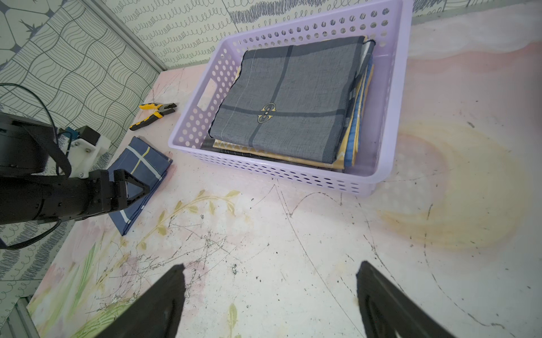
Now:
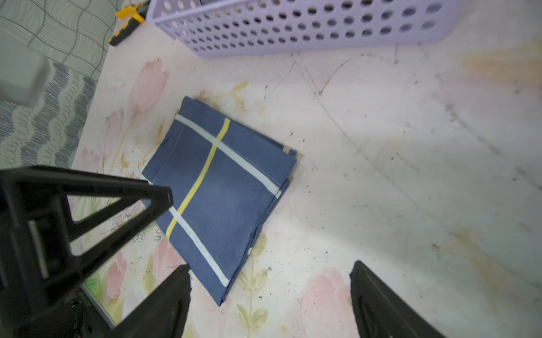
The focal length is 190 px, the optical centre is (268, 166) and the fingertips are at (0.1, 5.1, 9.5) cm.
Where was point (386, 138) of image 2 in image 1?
[334, 263]
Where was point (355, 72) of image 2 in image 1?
[314, 204]
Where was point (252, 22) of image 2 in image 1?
[244, 163]
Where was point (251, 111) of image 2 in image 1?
[239, 218]
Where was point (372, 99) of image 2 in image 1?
[325, 229]
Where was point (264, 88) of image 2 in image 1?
[250, 200]
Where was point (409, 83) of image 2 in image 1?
[348, 222]
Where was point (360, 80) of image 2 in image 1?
[318, 212]
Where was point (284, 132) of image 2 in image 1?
[263, 242]
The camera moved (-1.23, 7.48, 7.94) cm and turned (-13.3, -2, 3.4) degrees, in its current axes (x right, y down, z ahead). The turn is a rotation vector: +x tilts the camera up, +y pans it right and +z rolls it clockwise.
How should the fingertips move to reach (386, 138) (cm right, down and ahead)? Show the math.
Same point in image 1: (334, 263)
Lens distortion: small, but non-square pixels can throw off triangulation
Depth ≈ 17.3 cm
Right of the camera ≈ 10.8 cm
Down from the camera ≈ -2.4 cm
From the fingertips = (right, down, depth) − fingertips = (10.8, -2.4, 17.3) − (0.1, 5.1, 9.5) = (10.7, -7.5, 7.8) cm
Between the fingers? no
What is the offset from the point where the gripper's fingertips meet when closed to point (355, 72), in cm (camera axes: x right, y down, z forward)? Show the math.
Same point in image 1: (314, 204)
Lens distortion: small, but non-square pixels can throw off triangulation
Depth ≈ 19.8 cm
Right of the camera ≈ 9.1 cm
Down from the camera ≈ -9.1 cm
From the fingertips = (right, down, depth) − fingertips = (9.1, -9.1, 19.8) − (0.1, 5.1, 9.5) = (9.0, -14.2, 10.3) cm
Between the fingers? no
